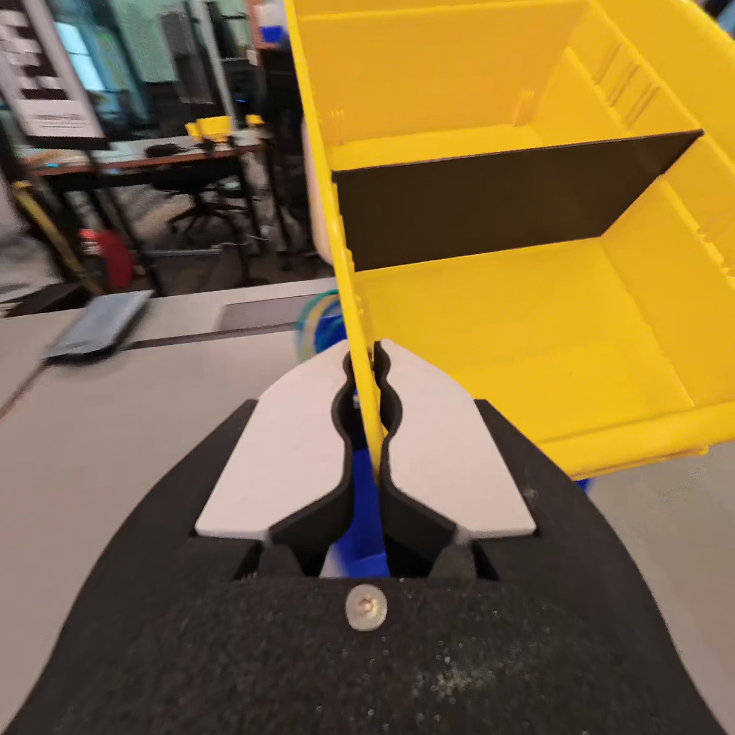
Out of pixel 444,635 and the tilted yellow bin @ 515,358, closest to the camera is pixel 444,635.
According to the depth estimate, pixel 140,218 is 132.0 inches from the camera.
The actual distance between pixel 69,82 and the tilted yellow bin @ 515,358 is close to 40.8 inches.
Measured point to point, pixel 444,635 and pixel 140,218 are 166.9 inches apart.
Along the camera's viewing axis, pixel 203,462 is 3.0 inches out.
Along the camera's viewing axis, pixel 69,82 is 28.1 inches out.
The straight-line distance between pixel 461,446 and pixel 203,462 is 2.3 inches.
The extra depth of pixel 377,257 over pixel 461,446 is 5.4 inches.
